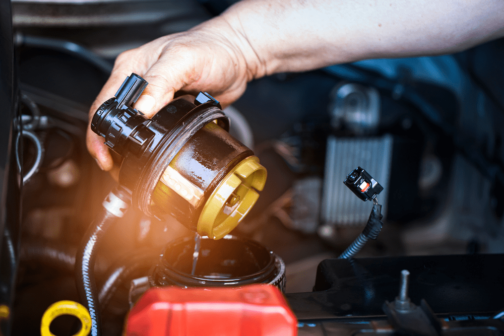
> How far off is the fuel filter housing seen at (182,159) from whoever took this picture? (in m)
The picture puts the fuel filter housing seen at (182,159) at a depth of 0.424 meters.
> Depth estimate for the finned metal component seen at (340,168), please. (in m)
The z-distance from the camera to the finned metal component seen at (340,168) is 0.790 meters.
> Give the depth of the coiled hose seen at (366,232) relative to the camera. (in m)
From where the picture was taken, the coiled hose seen at (366,232) is about 0.463 meters away.
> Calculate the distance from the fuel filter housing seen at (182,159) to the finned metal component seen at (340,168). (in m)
The vector from the fuel filter housing seen at (182,159) to the finned metal component seen at (340,168) has a length of 0.405 meters.
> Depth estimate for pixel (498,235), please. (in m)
The picture puts pixel (498,235) at a depth of 0.749 meters.
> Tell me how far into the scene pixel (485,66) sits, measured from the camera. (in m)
From the viewpoint of this photo, pixel (485,66) is 0.745 meters away.
